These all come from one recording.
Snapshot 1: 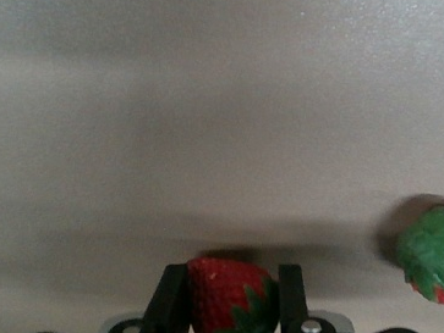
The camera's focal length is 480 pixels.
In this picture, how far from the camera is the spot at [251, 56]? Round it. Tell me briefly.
Looks like 14 cm.
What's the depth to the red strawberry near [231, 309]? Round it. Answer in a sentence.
It's 15 cm away.
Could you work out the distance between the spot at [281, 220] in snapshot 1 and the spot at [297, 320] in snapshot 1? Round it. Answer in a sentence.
That's roughly 4 cm.
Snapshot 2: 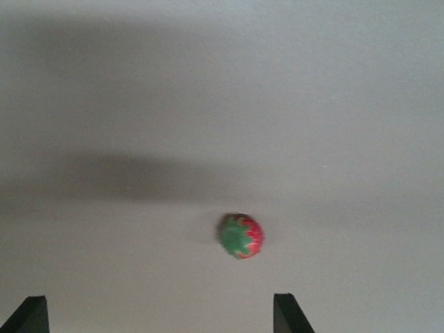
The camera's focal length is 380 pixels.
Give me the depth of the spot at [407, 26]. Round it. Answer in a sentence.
I'd say 26 cm.
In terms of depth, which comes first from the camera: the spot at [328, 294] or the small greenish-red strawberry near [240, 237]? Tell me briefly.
The small greenish-red strawberry near [240, 237], I think.
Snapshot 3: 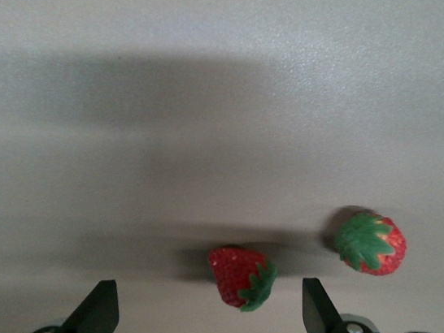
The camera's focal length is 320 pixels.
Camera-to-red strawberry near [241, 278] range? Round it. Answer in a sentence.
The camera is 16 cm from the red strawberry near [241, 278].
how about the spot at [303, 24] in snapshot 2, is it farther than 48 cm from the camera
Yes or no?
no
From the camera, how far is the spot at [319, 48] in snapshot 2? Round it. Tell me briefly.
Depth: 26 cm.
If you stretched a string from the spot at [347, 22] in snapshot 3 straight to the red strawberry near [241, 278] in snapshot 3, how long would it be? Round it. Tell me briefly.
About 13 cm apart.
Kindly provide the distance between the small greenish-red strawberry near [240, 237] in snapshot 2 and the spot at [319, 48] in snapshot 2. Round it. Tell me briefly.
14 cm
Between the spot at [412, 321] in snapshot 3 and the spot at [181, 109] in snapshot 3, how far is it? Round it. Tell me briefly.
Close to 18 cm.
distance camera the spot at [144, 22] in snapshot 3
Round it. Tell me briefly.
Maybe 14 cm.
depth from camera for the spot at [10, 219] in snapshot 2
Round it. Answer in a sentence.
The depth is 28 cm.
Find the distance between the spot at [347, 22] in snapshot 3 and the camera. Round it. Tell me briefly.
Somewhere near 14 cm.
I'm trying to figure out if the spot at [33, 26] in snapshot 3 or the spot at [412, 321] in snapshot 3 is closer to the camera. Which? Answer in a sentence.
The closer one is the spot at [33, 26] in snapshot 3.
